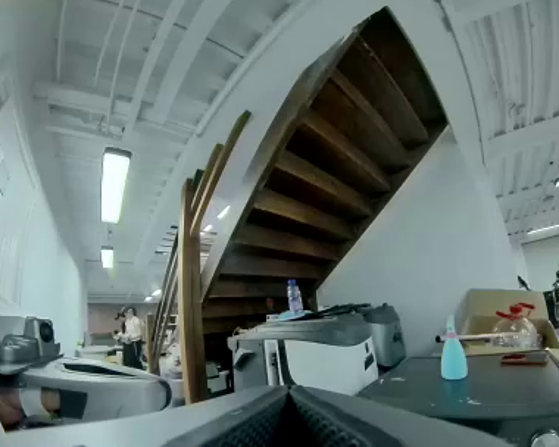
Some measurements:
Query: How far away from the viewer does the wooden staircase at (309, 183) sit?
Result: The wooden staircase at (309, 183) sits about 4.9 feet away.
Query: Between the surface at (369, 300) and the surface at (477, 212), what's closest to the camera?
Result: The surface at (477, 212) is closest.
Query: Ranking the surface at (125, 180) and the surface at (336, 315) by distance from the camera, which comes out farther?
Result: That would be the surface at (125, 180).
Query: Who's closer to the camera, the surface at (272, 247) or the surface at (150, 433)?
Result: The surface at (150, 433).
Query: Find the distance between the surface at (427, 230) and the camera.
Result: Estimated at 5.6 feet.
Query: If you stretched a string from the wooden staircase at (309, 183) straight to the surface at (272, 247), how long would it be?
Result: About 1.8 feet, straight-line.
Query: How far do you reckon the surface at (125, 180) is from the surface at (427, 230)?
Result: Roughly 8.6 feet.
